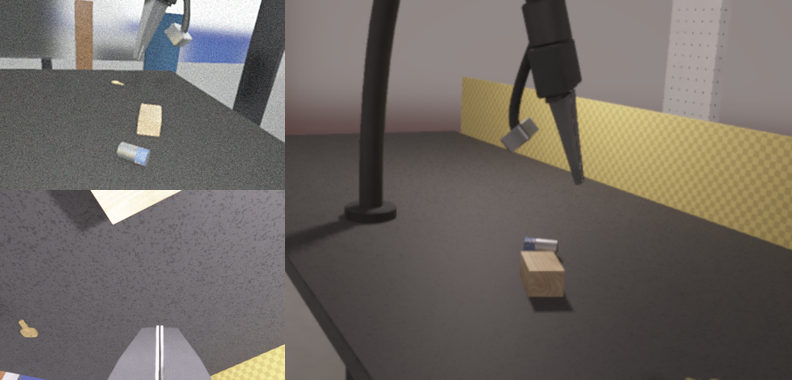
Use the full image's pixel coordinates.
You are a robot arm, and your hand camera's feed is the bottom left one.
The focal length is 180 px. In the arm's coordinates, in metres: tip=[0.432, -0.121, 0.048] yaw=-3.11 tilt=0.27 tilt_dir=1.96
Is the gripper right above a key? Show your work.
Key: at (27, 329)
Spot straight below the gripper: (146, 215)
Offset right in the picture ≈ -0.205 m
Offset up in the picture ≈ -0.179 m
Picture right, in the arm's axes = (cos(yaw), sin(yaw)) = (cos(-3.11), sin(-3.11)) = (-1.000, -0.032)
Picture up, in the arm's axes = (-sin(yaw), cos(yaw)) = (0.032, -1.000)
Move = offset right · picture right + offset up · picture up = -0.205 · (-1.000, -0.032) + (-0.179) · (0.032, -1.000) = (0.199, 0.186) m
Target = tip + move = (0.432, -0.121) + (0.199, 0.186) = (0.631, 0.065) m
Distance to move = √(0.199² + 0.186²) = 0.272 m
Lined up (within 0.02 m)? 0.272 ≥ 0.02, so no
